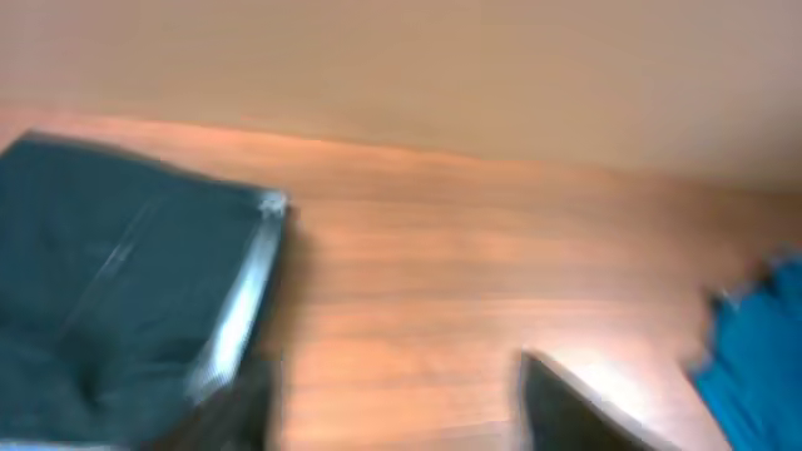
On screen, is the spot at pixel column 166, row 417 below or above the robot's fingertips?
below
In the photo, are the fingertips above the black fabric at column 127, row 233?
no
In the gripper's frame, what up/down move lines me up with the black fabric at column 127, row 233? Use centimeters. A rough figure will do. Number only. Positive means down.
8
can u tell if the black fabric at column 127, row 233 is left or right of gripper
left
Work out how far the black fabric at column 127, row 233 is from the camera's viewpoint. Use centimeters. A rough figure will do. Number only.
33
